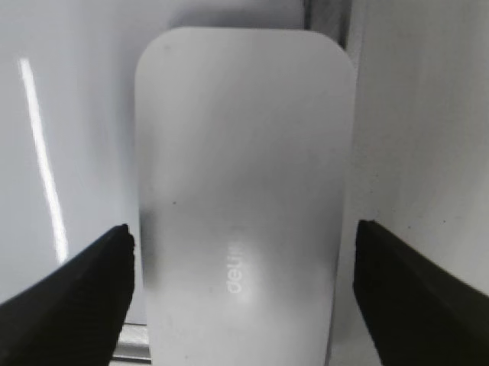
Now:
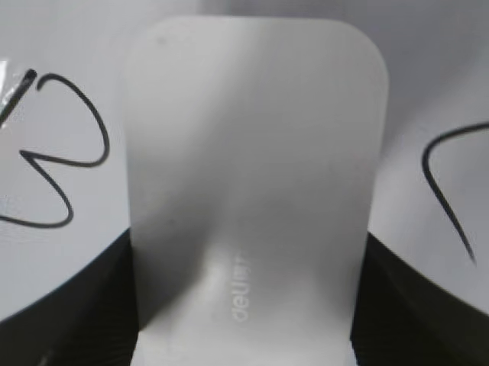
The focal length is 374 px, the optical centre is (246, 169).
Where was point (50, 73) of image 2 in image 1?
out of view
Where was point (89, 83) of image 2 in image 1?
out of view
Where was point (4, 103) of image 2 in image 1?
out of view
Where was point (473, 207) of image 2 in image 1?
out of view
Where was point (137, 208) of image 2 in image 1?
moved
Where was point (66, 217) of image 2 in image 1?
out of view
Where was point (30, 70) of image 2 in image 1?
out of view
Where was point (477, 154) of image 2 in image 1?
out of view
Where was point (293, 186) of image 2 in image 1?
out of view
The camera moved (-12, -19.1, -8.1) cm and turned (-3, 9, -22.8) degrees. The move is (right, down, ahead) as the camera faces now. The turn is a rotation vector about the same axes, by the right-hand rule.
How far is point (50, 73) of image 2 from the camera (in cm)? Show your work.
Same point in image 1: out of view, so can't triangulate
Depth by eye ≈ 15.9 cm
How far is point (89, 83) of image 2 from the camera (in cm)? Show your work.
Same point in image 1: out of view, so can't triangulate
Depth by eye ≈ 15.9 cm
